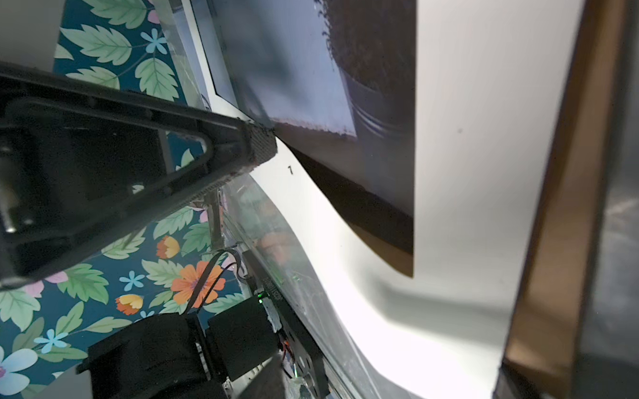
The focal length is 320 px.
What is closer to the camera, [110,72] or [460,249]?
[460,249]

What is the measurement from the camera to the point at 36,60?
14.3 cm

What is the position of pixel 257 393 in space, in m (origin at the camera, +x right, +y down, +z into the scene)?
(-0.014, 0.044, 0.083)

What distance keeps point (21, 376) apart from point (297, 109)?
69.4 centimetres

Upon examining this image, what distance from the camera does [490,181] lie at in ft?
0.212

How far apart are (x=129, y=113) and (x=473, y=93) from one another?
12.0 centimetres

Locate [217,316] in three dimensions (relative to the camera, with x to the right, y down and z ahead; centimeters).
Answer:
(-9.8, 11.2, 35.8)

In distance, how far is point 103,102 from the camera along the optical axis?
13.0 centimetres

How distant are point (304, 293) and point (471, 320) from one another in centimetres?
19.3

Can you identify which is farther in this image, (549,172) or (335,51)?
(335,51)

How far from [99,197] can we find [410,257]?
0.362 ft

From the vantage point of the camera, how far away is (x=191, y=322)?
14.06 inches

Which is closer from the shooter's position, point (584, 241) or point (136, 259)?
point (584, 241)

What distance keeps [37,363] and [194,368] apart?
0.454m

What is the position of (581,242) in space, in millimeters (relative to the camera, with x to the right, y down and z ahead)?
(50, 8, 53)

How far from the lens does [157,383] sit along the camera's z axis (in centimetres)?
28.9

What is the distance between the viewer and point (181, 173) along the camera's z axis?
0.134 metres

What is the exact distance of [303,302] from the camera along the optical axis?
0.916 ft

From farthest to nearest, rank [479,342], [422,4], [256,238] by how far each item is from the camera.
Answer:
[256,238], [479,342], [422,4]

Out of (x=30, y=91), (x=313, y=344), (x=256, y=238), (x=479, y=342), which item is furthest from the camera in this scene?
(x=256, y=238)

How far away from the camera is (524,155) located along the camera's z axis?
5.6 cm

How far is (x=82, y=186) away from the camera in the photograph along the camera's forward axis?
0.127 metres

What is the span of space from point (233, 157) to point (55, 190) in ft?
0.171
